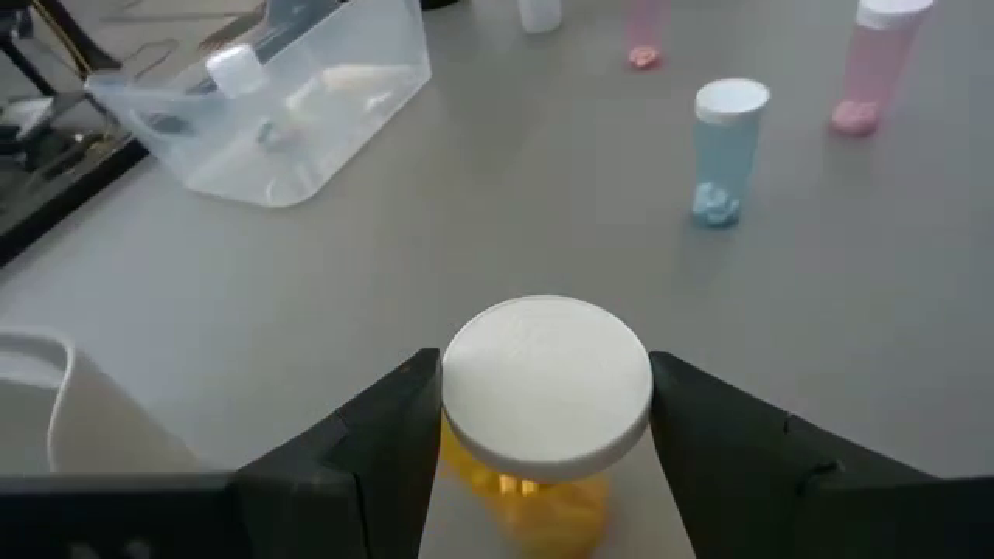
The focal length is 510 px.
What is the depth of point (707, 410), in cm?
8.0
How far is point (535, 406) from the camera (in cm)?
9.3
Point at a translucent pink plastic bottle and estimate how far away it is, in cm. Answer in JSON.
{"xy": [878, 44], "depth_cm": 22.3}
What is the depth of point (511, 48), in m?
0.399
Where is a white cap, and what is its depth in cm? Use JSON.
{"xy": [547, 370], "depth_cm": 9.9}
